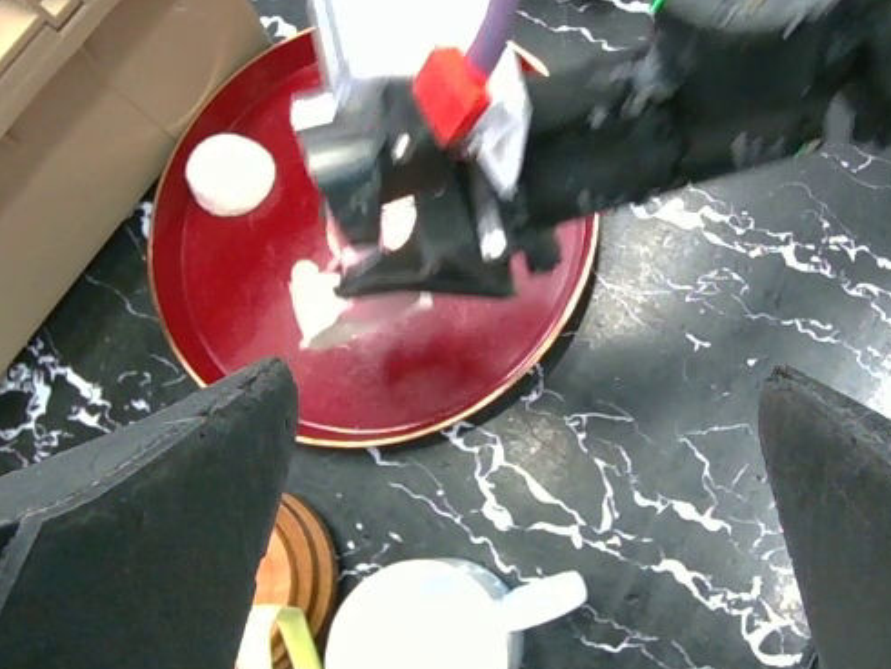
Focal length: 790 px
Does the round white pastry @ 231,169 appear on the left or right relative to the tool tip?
It's left for the round white pastry @ 231,169.
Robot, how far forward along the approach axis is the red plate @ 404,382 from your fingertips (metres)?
Approximately 0.187 m.
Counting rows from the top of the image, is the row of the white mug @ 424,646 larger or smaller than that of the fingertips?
The row number is larger for the white mug @ 424,646.
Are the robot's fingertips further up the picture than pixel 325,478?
Yes.
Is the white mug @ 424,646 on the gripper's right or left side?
Easy: left.
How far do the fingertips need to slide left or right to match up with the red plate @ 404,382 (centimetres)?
For the red plate @ 404,382: 8.1 cm left.
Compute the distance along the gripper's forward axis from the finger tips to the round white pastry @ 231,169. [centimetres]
31.6 cm ahead.
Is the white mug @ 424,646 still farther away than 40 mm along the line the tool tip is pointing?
No
